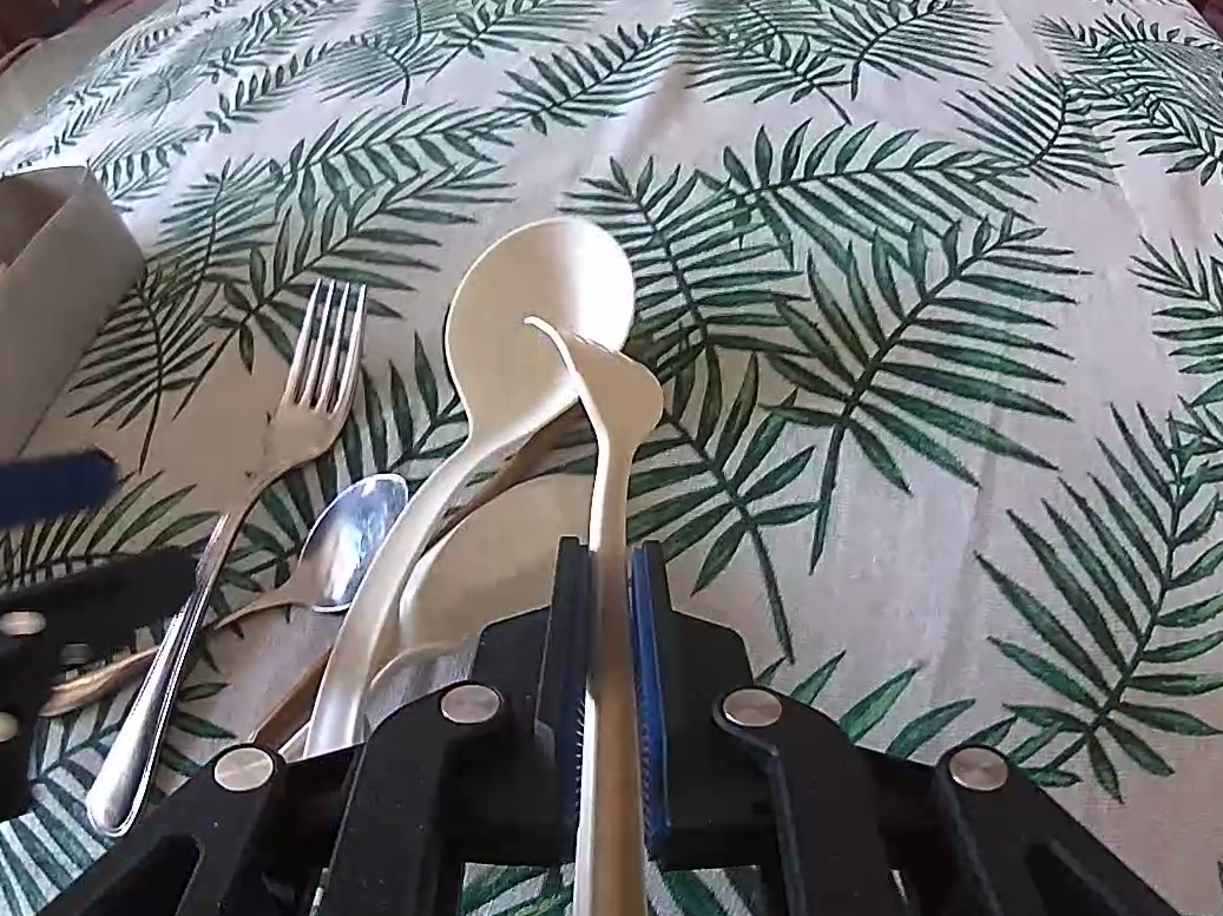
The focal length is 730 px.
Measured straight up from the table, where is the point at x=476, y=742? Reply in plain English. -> Its height is 7.9 cm.
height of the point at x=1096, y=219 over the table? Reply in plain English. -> It's 0.0 cm up.
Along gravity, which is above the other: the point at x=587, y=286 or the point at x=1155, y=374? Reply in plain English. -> It's the point at x=587, y=286.
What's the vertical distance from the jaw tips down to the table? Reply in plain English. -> The tips are 3.3 cm up.
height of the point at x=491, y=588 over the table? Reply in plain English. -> It's 2.0 cm up.
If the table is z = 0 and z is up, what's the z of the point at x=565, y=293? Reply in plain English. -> Its height is 2.1 cm.
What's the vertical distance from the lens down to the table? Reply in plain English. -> It's 15.7 cm up.
